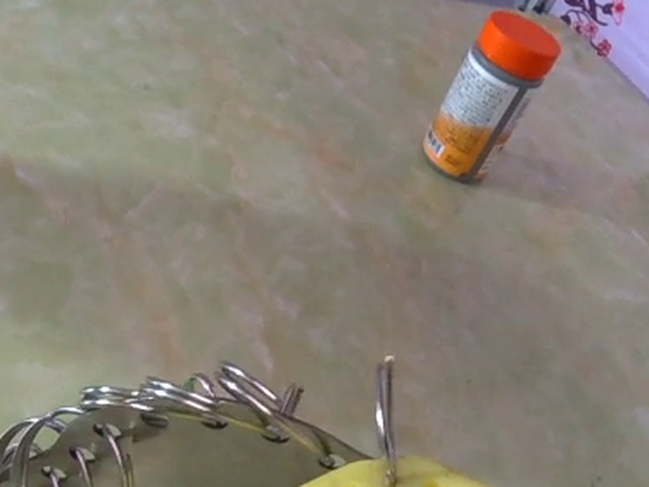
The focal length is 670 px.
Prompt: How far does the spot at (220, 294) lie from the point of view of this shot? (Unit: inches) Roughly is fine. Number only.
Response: 13

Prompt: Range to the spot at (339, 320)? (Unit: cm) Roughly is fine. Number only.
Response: 35

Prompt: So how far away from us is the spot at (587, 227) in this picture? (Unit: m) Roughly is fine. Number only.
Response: 0.48

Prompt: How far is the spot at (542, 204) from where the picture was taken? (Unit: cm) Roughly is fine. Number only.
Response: 49

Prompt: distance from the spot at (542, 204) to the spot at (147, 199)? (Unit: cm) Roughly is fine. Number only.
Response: 28

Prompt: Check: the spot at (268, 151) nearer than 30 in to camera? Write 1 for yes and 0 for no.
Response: 1

